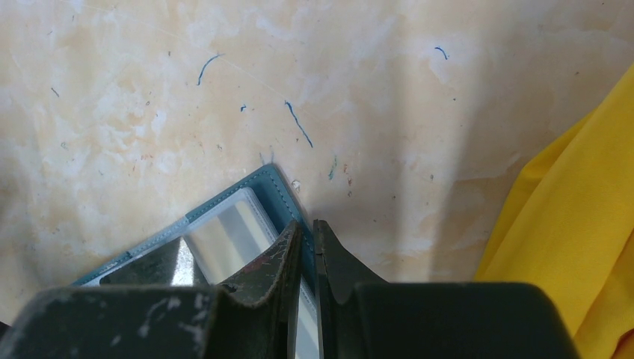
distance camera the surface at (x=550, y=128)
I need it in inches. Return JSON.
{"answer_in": 4.7}
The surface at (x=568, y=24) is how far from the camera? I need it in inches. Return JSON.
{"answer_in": 4.5}
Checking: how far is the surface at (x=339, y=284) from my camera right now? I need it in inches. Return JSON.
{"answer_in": 3.0}
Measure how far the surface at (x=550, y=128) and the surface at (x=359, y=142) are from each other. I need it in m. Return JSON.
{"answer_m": 0.072}
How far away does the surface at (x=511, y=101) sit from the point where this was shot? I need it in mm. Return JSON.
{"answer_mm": 123}
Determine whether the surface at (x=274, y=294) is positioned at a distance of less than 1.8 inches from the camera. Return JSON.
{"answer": false}
